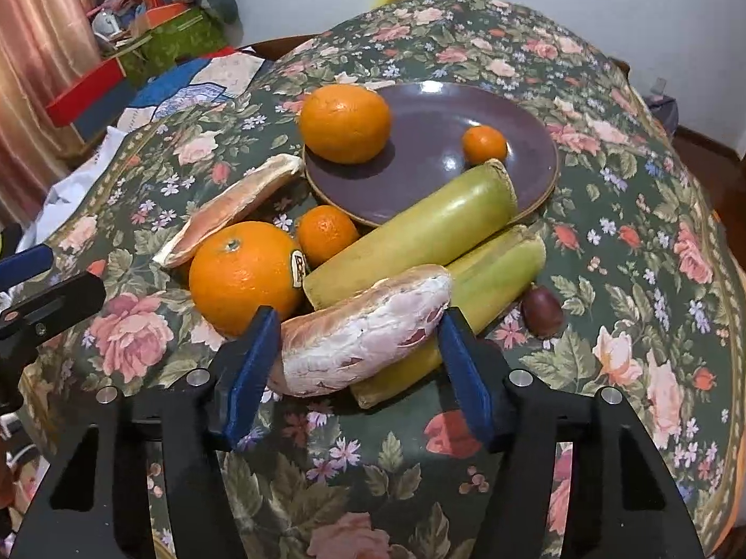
> teleop here, will the large orange @ (344, 121) fit between the pads at 90 mm open? Return a boolean.
True
> What is the distance between the camera and the floral cloth @ (329, 486)?
Roughly 105 mm.
